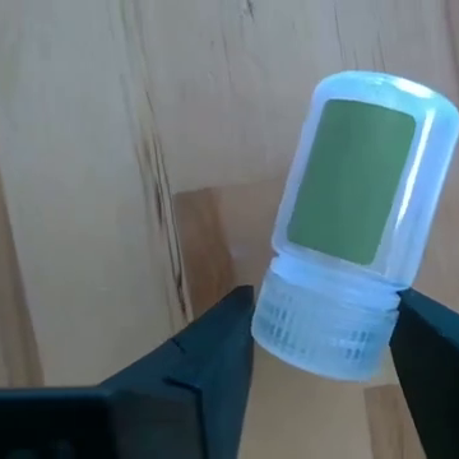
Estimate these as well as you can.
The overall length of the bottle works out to 0.063 m.
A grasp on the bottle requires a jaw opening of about 0.032 m.
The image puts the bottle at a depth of 0.081 m.
